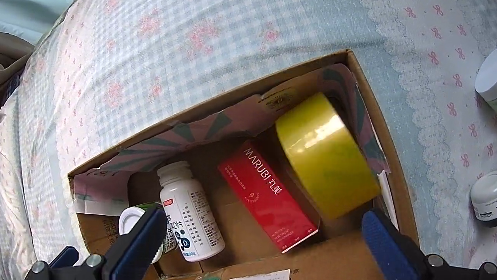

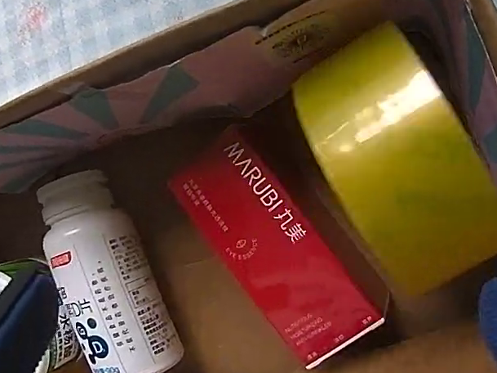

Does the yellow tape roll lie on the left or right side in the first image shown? right
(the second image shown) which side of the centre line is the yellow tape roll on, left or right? right
